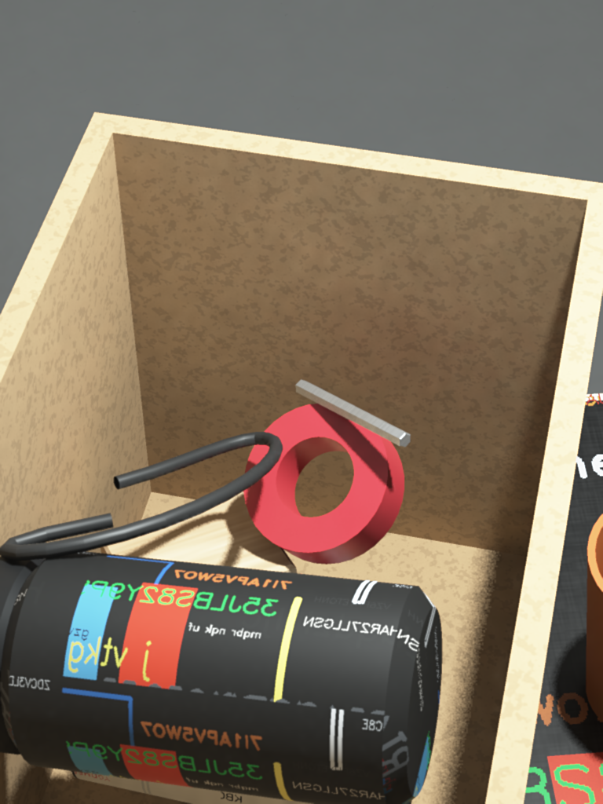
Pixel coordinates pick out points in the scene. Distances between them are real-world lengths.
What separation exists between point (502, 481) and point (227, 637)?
268 millimetres

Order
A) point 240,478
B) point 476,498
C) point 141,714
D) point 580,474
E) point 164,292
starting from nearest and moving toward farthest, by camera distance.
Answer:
point 141,714, point 240,478, point 164,292, point 476,498, point 580,474

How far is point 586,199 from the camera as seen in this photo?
0.650 metres

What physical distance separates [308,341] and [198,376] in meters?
0.058

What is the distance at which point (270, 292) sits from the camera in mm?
722

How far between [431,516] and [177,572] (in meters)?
0.266

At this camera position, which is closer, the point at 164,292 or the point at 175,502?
the point at 164,292

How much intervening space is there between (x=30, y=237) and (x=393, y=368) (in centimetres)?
154.0

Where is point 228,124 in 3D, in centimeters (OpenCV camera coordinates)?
(-9.6, -36.7, 236.4)

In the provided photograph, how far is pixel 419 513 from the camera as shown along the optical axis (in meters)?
0.806

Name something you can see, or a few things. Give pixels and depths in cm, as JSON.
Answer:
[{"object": "jar", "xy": [220, 677], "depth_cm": 53.2}]

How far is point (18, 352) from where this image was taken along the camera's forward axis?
605 millimetres

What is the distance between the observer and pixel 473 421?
0.752 metres

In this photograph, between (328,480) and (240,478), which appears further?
(328,480)

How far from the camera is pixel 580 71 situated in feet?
7.989

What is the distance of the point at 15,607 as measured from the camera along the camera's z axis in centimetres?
55.8

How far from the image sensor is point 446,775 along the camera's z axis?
73.8cm

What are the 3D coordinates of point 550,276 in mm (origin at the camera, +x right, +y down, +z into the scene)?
(95, -48, 682)
